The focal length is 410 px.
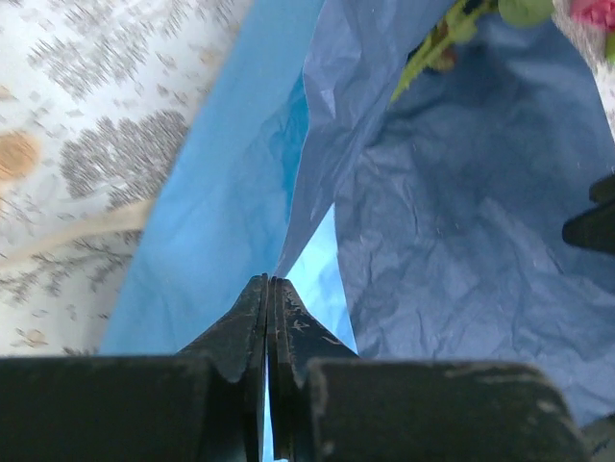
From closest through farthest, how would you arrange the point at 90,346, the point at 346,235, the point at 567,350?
the point at 90,346, the point at 346,235, the point at 567,350

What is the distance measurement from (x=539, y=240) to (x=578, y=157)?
8.5 cm

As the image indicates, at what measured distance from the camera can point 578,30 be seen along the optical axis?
15.72 inches

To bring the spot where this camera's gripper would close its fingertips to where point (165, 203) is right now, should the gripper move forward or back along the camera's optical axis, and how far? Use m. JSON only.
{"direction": "forward", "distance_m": 0.119}

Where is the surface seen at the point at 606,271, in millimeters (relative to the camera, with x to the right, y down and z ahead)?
(246, 34, 355)

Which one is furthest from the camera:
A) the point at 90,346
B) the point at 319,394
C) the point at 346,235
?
the point at 346,235

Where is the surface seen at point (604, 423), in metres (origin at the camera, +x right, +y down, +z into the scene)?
(0.243, 0.158, 0.351)

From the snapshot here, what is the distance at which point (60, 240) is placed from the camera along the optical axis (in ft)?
0.828

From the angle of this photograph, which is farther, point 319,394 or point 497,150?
point 497,150

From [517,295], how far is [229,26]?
1.002ft

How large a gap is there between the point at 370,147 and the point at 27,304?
0.847ft

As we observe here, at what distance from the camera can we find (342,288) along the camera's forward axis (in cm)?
30.1

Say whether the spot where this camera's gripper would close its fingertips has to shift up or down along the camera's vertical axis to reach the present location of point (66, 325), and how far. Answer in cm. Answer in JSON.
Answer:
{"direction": "down", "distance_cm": 3.9}

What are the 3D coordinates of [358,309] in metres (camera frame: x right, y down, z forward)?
(0.037, 0.057, 0.302)

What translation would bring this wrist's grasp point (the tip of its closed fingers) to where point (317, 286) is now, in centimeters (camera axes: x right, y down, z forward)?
(1.9, 1.9, 14.3)

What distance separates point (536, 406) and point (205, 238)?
25.0cm

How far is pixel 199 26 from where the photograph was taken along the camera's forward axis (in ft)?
0.971

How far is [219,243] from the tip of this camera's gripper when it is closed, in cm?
12.8

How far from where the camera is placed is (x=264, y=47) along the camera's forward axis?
29.3 centimetres

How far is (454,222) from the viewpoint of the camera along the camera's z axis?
0.333 meters

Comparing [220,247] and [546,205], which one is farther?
[546,205]

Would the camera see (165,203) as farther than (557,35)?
No

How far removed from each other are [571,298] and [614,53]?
0.234m

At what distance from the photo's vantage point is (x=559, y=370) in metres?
0.336

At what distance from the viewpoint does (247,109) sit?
284mm

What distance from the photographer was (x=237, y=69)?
0.956 ft

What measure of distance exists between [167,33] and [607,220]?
0.293m
